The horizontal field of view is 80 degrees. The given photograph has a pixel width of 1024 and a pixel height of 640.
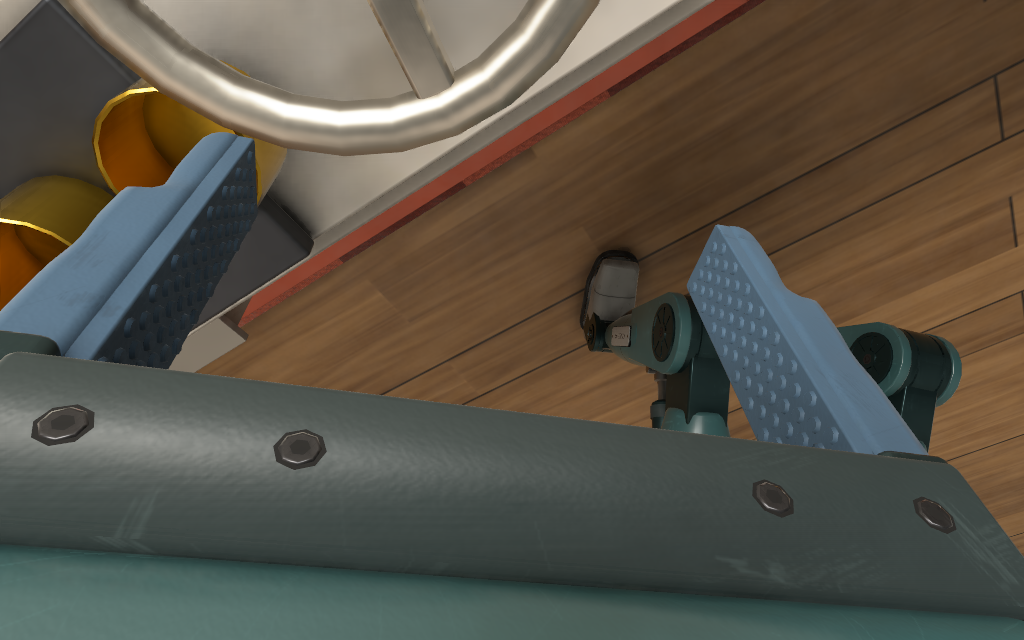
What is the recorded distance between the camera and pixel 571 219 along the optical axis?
3.677ft

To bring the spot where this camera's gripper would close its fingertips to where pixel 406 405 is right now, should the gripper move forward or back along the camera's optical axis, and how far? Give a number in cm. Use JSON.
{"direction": "back", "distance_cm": 8.5}

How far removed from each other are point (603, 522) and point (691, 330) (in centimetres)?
69.0

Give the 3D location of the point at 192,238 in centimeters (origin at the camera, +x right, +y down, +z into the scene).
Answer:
(-5.6, -1.4, 10.6)

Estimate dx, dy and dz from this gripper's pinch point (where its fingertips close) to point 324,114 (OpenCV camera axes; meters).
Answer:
(-0.048, -0.033, 0.020)

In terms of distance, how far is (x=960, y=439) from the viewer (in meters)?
1.562

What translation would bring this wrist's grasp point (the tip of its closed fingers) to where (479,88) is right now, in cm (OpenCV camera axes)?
(-0.4, -3.8, 1.5)

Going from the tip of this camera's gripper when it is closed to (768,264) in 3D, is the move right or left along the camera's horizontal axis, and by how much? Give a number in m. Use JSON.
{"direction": "right", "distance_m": 0.064}

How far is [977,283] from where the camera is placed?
1.250 m

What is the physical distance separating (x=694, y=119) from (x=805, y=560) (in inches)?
41.46

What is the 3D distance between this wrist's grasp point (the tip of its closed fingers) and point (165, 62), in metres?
0.096

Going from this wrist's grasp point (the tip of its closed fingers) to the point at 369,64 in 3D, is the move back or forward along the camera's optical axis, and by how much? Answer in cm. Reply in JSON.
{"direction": "forward", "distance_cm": 7.6}

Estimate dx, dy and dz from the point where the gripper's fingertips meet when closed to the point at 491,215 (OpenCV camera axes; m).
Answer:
(-0.032, -0.166, 0.959)

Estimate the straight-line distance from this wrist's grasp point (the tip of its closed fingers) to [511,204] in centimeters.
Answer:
96.4

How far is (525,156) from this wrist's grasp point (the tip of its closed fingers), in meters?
0.927

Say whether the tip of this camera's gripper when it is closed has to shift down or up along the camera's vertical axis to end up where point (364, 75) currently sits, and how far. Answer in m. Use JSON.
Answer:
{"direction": "up", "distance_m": 0.067}

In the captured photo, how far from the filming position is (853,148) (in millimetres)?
1056

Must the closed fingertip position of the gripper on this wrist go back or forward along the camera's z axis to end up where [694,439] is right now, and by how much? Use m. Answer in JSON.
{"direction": "back", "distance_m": 0.079}

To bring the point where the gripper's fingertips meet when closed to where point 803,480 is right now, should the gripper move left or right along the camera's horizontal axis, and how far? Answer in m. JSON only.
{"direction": "right", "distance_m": 0.039}
